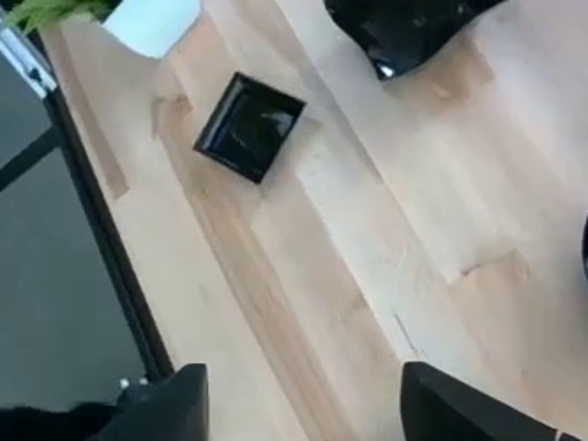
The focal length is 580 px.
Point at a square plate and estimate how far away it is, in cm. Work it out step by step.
Position in the image: (253, 120)
Edges: (226, 167), (271, 87)
Apparent span = sqrt((271 - 226)**2 + (167 - 87)**2) = 92 px
Real span ~ 6.1 cm
Distance = focal length * real span / apparent span = 580 * 6.1 / 92 = 38.5 cm
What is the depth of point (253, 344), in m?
0.381
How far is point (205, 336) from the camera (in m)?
0.396
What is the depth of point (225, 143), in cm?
39.6
